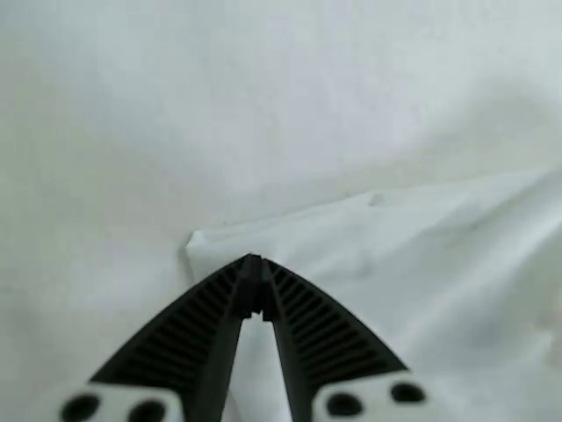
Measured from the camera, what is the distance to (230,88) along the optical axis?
0.139 m

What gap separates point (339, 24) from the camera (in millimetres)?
133

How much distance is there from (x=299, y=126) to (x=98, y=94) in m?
0.071

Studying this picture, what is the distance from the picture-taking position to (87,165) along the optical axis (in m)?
0.146

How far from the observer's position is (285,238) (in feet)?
0.492

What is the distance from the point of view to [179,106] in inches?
5.55

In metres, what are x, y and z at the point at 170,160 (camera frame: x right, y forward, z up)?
(-0.040, 0.145, 0.018)

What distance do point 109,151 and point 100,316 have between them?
0.213 feet

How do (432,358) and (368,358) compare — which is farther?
(432,358)

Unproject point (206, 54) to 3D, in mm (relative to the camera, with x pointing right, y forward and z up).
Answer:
(-25, 137, 54)

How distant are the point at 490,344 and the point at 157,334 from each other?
5.30 inches

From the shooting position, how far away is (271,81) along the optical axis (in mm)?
138

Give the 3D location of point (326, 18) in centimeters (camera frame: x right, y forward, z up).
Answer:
(1.5, 13.3, 6.4)

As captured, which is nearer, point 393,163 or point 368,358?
point 368,358

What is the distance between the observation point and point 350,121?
0.140 metres

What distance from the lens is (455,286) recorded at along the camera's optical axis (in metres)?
0.153

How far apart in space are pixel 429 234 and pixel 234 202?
2.96 inches

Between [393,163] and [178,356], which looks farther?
[393,163]

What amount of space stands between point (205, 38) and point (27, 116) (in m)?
0.070

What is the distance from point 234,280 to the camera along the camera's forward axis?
11.8 cm

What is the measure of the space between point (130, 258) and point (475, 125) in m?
0.136
